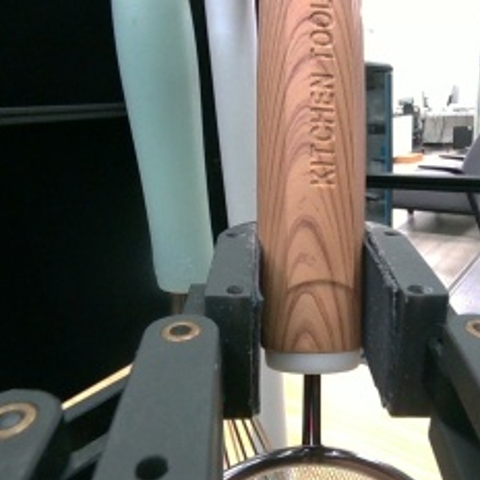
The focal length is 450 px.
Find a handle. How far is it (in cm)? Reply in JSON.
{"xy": [311, 176], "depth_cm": 9.3}
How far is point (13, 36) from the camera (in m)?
1.04
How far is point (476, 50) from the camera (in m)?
4.58
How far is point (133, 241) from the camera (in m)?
1.41
